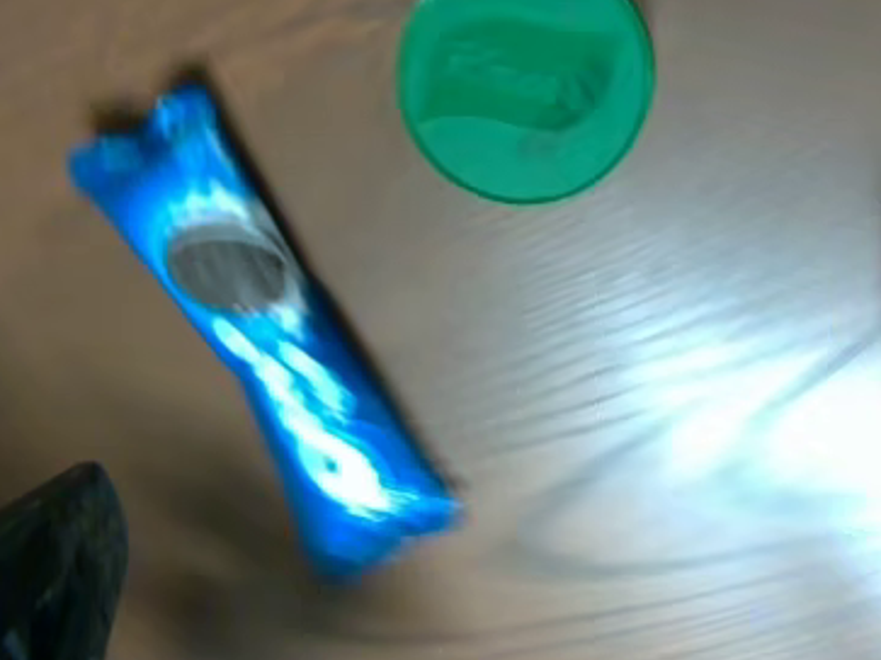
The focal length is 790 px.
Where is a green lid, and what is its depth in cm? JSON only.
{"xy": [530, 71], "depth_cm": 19.6}
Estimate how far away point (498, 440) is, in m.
0.327
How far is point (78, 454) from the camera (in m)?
0.362
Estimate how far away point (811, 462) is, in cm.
30.7
